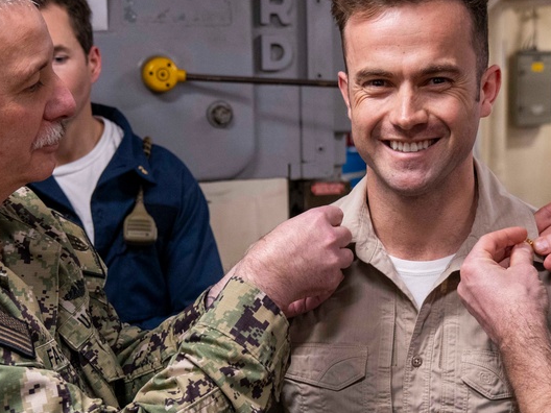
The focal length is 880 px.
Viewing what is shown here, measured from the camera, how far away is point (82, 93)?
2353mm

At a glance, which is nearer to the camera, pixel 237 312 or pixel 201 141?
pixel 237 312

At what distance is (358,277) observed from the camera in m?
1.60

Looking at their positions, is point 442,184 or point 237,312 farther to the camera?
point 442,184

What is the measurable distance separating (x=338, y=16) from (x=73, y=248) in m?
0.66

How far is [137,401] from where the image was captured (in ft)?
4.14

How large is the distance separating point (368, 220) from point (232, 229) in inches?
49.2

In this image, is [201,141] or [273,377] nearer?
[273,377]

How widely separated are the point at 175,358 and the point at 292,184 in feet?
5.60

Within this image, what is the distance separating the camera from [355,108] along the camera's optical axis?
5.30ft

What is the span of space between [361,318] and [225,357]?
369 mm

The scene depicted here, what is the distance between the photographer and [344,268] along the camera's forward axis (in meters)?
1.57

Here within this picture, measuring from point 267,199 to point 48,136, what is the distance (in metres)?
1.53

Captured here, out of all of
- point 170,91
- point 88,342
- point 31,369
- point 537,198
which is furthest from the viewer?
point 537,198

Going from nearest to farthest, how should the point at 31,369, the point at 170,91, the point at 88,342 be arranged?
the point at 31,369 < the point at 88,342 < the point at 170,91

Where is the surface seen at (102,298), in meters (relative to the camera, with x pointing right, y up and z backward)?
(-0.33, -0.18, -1.68)

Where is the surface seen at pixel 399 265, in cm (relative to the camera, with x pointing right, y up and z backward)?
(23, -11, -162)

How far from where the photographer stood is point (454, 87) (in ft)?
5.11

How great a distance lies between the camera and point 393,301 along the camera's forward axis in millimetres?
1564

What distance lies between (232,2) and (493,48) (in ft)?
18.0

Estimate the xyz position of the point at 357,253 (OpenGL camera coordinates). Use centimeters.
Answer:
(15, -9, -159)

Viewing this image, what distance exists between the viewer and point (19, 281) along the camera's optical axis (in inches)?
52.5

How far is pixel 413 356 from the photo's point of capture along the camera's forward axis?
1.53 meters
